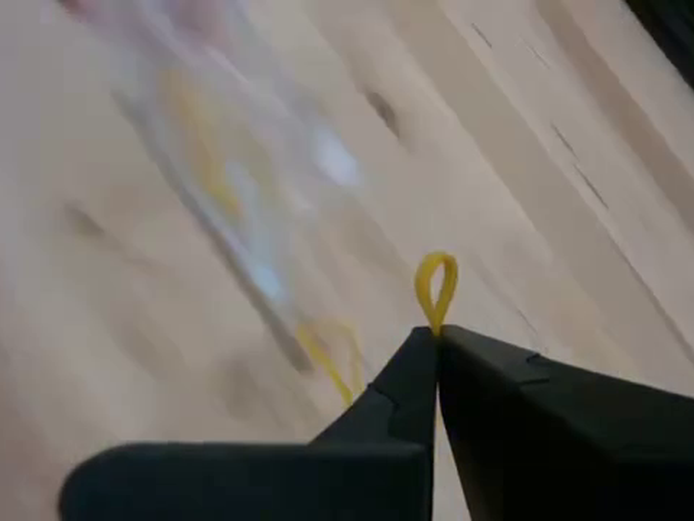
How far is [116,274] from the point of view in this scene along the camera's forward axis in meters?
0.267

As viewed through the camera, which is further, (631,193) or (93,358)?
(631,193)

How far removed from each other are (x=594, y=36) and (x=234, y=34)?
0.262 metres

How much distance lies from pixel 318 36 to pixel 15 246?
216 millimetres

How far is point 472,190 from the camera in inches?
11.79

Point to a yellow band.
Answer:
[434,290]

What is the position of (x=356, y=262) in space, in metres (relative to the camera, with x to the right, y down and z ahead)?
(0.006, 0.001, 0.281)

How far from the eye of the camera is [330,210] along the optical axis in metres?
0.287

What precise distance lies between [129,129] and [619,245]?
0.318 m

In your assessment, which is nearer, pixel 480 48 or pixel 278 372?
pixel 278 372

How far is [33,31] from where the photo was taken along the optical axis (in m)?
0.292

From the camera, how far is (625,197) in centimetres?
31.0

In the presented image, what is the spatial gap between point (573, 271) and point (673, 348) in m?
0.084

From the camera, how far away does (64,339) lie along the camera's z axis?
25.7cm

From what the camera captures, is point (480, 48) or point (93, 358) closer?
point (93, 358)

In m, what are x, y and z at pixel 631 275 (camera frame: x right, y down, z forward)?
(0.191, 0.010, 0.297)

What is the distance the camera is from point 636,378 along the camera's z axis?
28.2 cm

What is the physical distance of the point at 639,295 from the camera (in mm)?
295
